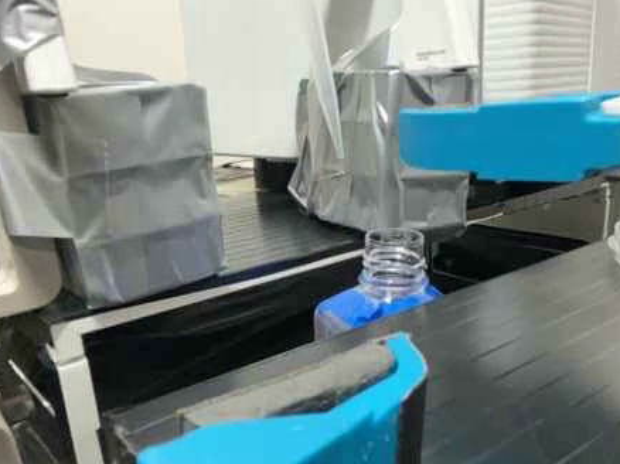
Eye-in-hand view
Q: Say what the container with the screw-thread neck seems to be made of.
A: It seems to be made of clear plastic.
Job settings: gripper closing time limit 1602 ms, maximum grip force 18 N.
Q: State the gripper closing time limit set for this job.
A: The gripper closing time limit is 1602 ms.
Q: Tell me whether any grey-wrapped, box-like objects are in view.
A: Yes, there are box-like objects wrapped in grey material.
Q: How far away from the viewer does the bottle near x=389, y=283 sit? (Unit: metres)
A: 0.336 m.
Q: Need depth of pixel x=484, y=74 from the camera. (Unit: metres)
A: 0.497 m.
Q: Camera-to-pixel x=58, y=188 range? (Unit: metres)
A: 0.313 m.
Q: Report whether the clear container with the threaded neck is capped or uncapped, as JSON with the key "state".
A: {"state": "uncapped"}
